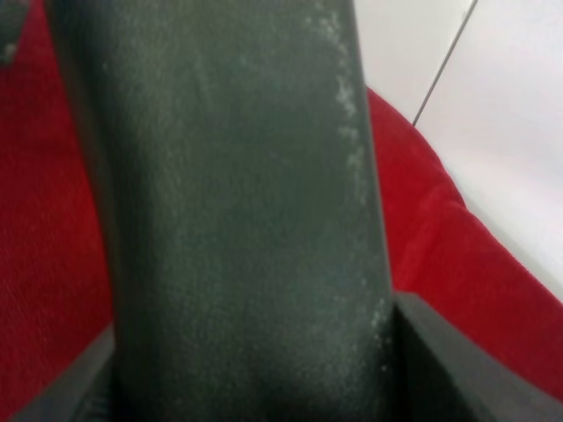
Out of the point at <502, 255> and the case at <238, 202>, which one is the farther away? the point at <502, 255>
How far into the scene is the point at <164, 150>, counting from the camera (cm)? around 8.5 centimeters
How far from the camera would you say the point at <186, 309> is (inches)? around 3.5 inches
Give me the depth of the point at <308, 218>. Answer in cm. around 9.4 centimeters
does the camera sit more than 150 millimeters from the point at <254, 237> no
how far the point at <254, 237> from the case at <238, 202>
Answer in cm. around 0.7 centimeters
